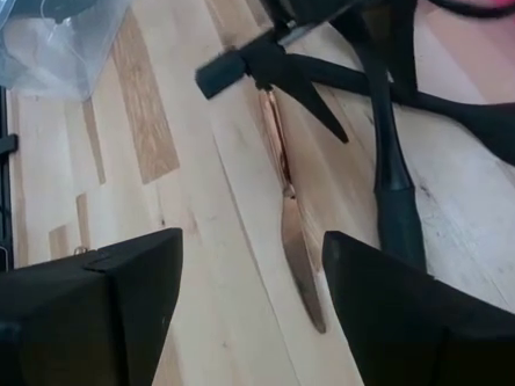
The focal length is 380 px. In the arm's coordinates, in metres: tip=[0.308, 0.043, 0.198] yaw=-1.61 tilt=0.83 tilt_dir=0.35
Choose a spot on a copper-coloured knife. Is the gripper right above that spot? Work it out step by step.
Copper-coloured knife: pixel (294, 221)
Going straight down, the gripper lands at: (337, 301)
Gap right in the picture ~ -0.028 m
Gap up in the picture ~ 0.065 m
Picture right, in the arm's axes = (cos(yaw), sin(yaw)) = (cos(-1.61), sin(-1.61)) = (-0.039, -0.999)
Picture up, in the arm's axes = (-sin(yaw), cos(yaw)) = (0.999, -0.039)
Move = gap right * picture right + gap up * picture up = -0.028 * (-0.039, -0.999) + 0.065 * (0.999, -0.039) = (0.066, 0.025) m
New position = tip + move = (0.308, 0.043) + (0.066, 0.025) = (0.374, 0.068) m
Length of the move = sqrt(0.066**2 + 0.025**2) = 0.071 m
Lined up (within 0.02 m)? 0.071 >= 0.02, so no
